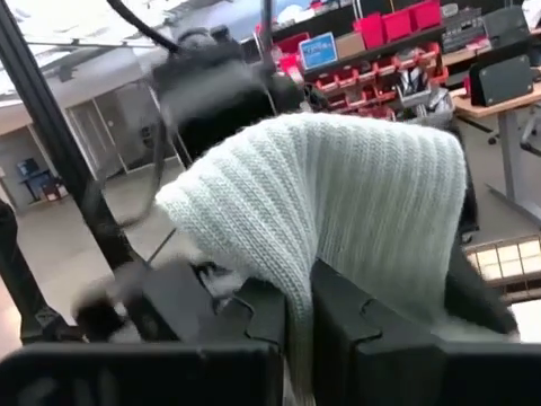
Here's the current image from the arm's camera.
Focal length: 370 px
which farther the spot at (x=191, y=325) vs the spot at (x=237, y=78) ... The spot at (x=237, y=78)
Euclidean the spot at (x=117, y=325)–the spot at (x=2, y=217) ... 683 millimetres
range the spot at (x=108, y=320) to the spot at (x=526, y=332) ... 337 millimetres
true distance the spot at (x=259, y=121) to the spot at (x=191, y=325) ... 90 millimetres
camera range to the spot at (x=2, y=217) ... 657 millimetres
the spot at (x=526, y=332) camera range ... 316 millimetres
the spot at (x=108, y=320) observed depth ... 141 millimetres
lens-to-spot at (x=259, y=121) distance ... 162 millimetres
